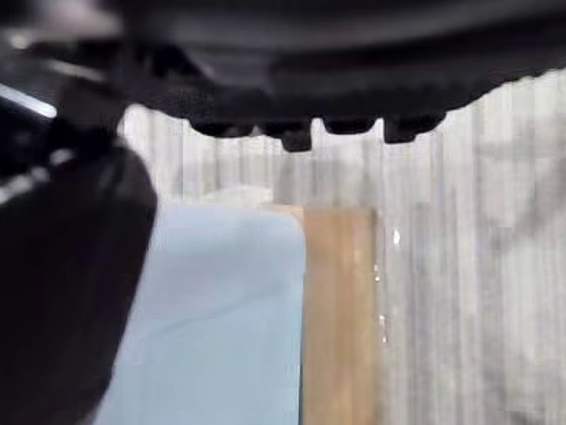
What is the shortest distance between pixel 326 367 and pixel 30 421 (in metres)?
0.655

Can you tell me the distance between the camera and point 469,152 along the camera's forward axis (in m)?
0.602

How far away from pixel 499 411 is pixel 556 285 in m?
0.196

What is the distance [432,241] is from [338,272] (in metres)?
0.146

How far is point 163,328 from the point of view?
359 millimetres

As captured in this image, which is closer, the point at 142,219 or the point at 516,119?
the point at 142,219

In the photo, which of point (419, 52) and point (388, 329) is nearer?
point (419, 52)

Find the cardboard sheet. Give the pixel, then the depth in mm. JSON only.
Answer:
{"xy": [338, 349], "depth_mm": 686}

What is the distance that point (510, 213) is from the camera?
22.83 inches

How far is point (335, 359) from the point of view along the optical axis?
2.244 ft

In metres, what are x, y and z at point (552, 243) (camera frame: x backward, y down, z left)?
(-0.556, 0.040, -0.339)

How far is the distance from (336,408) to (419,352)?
0.160 metres

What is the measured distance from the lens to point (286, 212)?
1.776 ft

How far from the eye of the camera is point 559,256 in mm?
553

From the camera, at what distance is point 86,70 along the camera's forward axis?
4.9 centimetres

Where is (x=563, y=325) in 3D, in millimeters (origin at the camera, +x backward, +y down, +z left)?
(-556, 143, -353)

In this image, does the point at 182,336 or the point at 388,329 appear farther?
the point at 388,329

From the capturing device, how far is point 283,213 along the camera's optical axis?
533 mm
